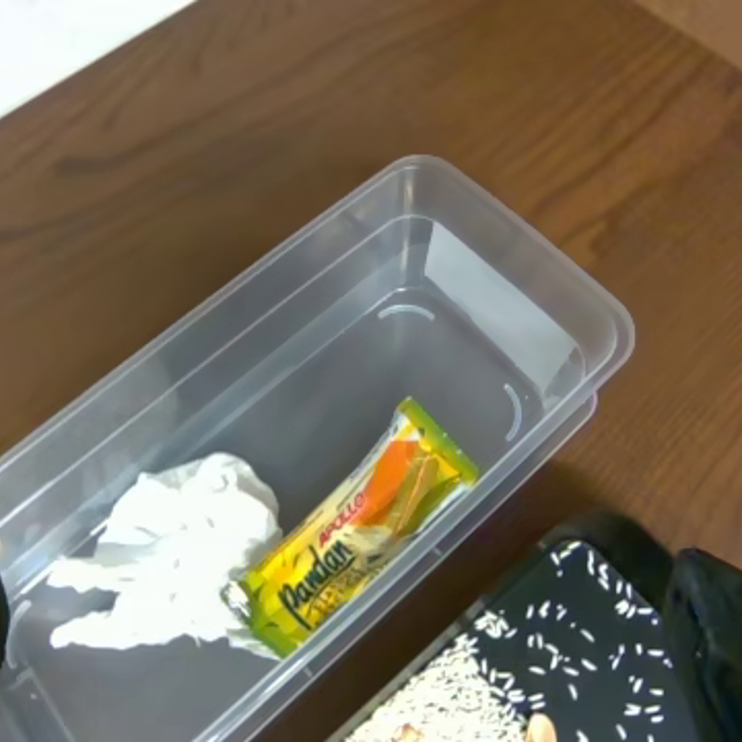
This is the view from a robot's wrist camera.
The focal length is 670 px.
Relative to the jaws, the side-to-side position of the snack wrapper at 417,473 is 47 mm to the right.
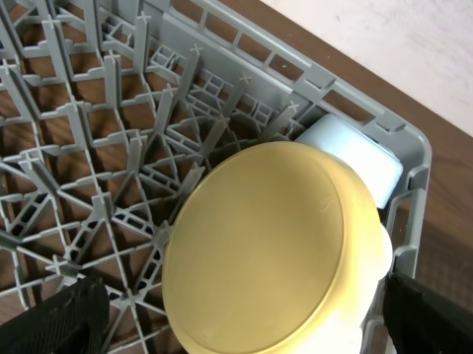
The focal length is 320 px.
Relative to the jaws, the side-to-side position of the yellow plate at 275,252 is 22 mm to the right.
